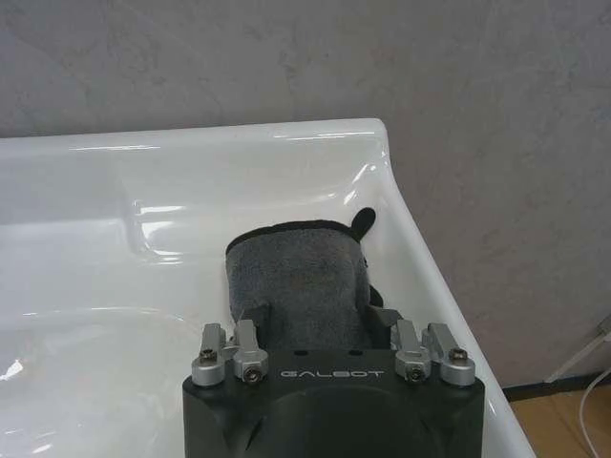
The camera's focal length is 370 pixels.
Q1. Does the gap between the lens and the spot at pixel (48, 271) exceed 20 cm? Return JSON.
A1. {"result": true}

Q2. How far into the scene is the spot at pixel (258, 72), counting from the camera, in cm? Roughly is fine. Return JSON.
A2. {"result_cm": 29}

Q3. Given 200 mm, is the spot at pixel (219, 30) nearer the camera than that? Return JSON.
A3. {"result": false}

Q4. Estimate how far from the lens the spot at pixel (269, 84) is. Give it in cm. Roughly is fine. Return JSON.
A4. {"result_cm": 30}

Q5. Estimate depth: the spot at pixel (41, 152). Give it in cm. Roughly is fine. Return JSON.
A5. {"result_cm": 28}

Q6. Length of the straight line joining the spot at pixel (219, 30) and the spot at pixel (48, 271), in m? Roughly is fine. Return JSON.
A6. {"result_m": 0.22}

